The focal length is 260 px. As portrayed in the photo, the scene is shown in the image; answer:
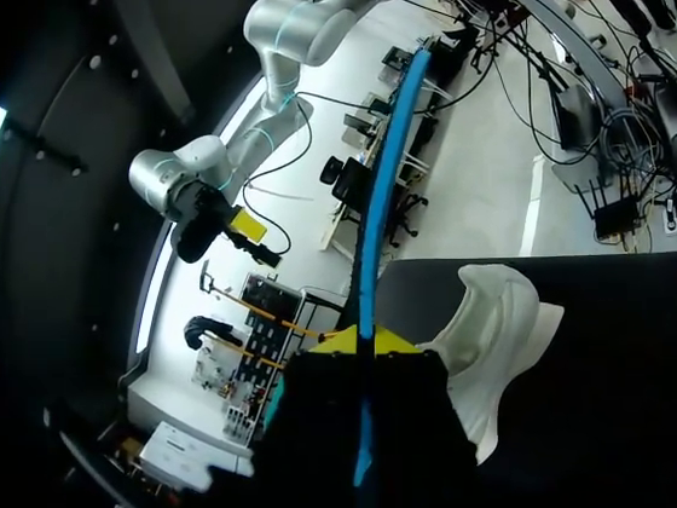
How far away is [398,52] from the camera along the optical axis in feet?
11.278

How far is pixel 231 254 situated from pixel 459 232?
2.748 meters

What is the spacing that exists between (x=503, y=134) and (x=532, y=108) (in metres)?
0.376

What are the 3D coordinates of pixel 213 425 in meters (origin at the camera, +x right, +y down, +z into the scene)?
(-2.164, 2.888, 3.179)

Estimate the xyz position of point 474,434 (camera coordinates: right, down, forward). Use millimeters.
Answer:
(130, 188, 182)

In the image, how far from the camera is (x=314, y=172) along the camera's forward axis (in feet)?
11.113

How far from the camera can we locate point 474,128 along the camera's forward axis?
216.5 cm

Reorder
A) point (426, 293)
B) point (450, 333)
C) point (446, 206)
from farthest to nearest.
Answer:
point (446, 206) > point (426, 293) > point (450, 333)

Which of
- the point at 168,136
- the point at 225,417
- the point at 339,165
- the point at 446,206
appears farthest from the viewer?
the point at 225,417

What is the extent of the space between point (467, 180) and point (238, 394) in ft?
13.373

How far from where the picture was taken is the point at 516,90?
1.551m

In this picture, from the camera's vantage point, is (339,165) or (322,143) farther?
(322,143)

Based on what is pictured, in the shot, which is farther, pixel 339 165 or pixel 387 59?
pixel 387 59

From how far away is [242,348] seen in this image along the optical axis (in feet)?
8.748

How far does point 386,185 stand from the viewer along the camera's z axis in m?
0.096

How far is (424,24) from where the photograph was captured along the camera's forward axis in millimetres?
3026

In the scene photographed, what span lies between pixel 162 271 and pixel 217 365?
1564 millimetres

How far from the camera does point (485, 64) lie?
230.9 centimetres

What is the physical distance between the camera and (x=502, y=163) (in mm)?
1548

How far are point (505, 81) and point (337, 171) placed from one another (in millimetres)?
2079

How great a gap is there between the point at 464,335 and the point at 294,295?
9.189 feet

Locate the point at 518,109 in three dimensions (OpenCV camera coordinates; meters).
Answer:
(1.495, -1.208, 1.490)

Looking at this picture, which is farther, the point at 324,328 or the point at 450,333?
the point at 324,328
